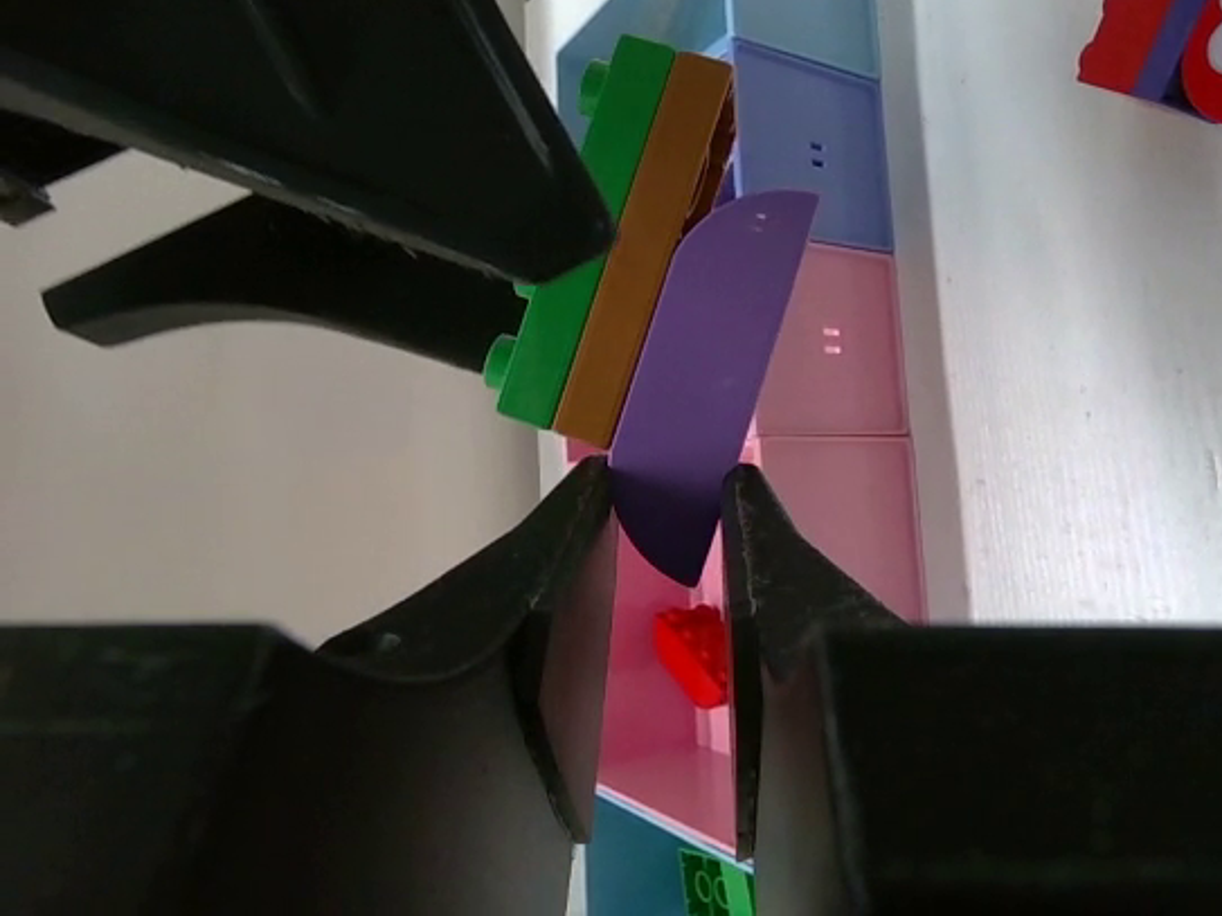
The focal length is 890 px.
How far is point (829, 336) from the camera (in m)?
0.335
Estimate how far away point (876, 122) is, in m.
0.367
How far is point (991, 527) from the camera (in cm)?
31.6
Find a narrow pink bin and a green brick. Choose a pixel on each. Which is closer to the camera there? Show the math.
Narrow pink bin: at (838, 370), depth ≈ 33.5 cm
Green brick: at (527, 365), depth ≈ 13.7 cm
Comparison: 13.7 < 33.5
Closer to the camera: green brick
